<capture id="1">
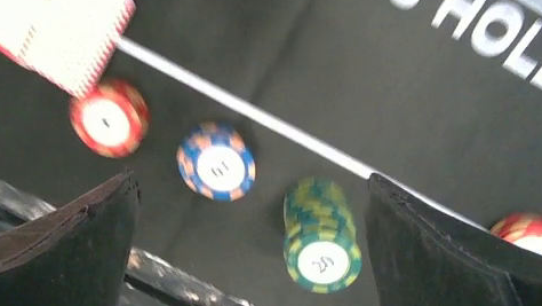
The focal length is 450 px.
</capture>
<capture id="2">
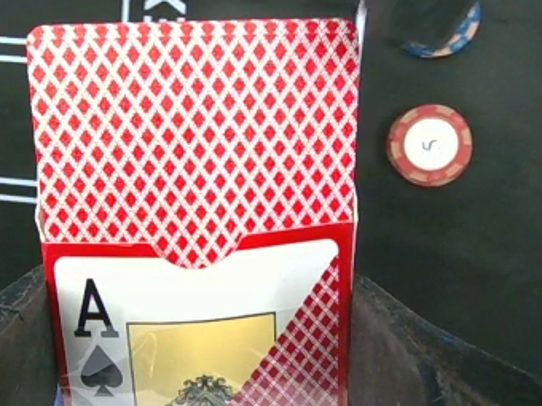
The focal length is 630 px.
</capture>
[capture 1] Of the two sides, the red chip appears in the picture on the left.
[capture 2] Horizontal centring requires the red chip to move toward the left.
